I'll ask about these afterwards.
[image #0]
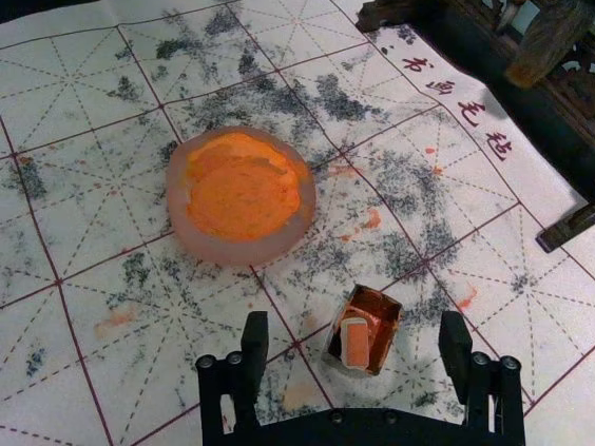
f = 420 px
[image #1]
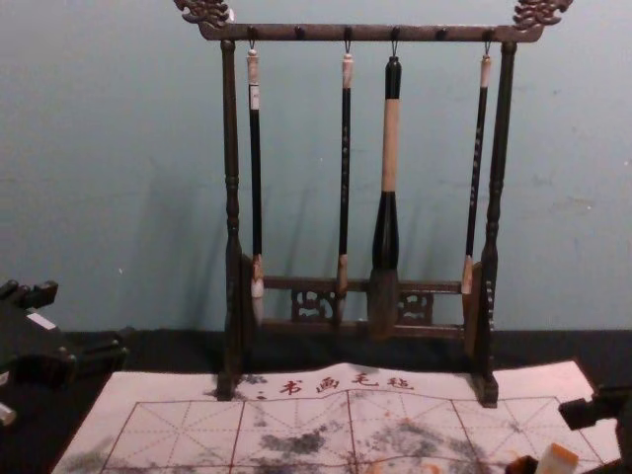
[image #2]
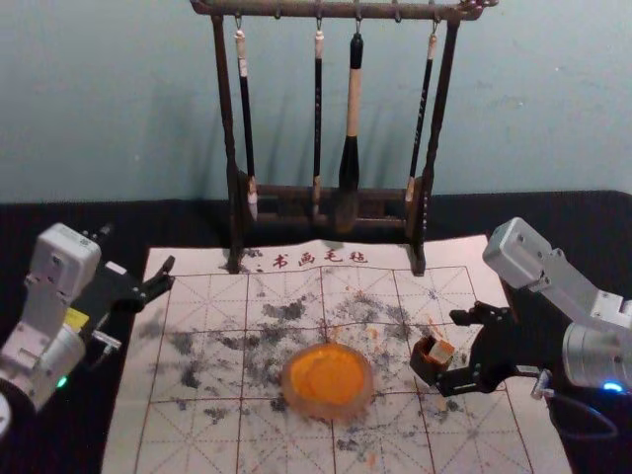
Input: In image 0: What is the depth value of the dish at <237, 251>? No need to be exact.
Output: 25 centimetres
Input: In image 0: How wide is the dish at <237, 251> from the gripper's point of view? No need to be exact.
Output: 9 centimetres
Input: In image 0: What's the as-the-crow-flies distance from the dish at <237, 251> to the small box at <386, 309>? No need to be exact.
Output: 9 centimetres
